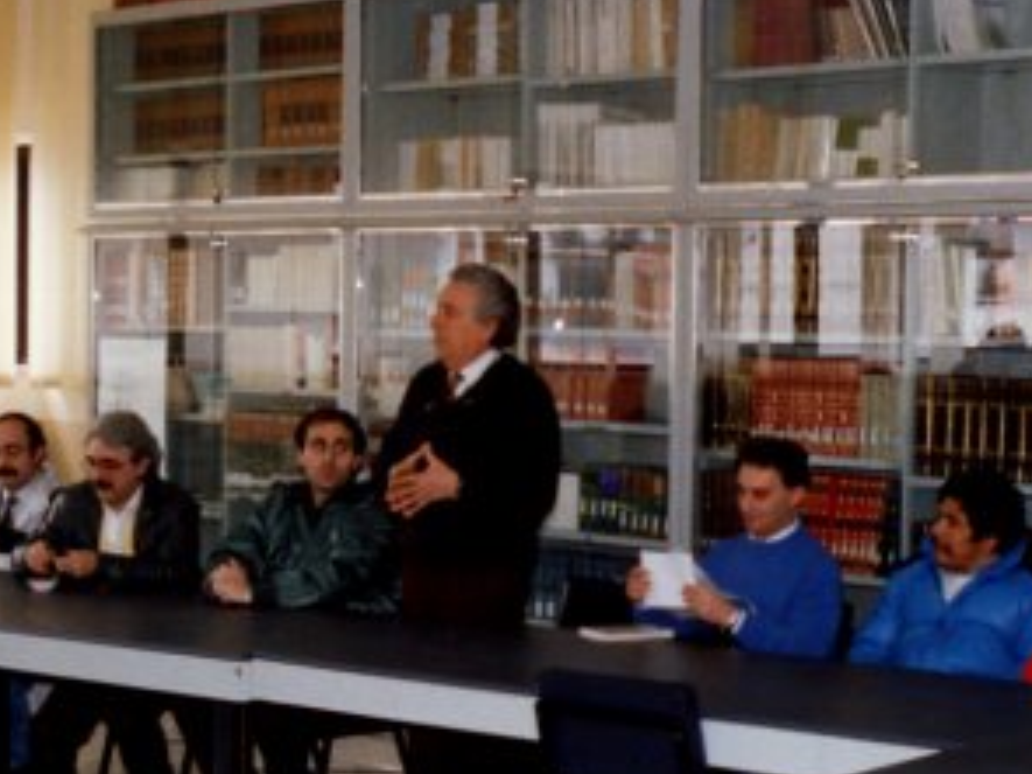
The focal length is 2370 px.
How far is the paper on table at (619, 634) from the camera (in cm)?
556.2
